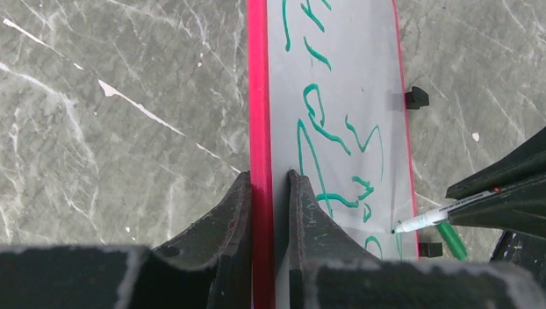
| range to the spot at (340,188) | 189 mm |
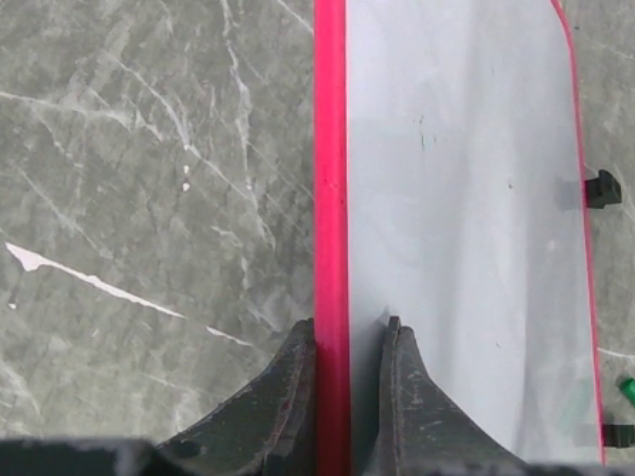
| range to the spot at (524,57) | 295 mm |
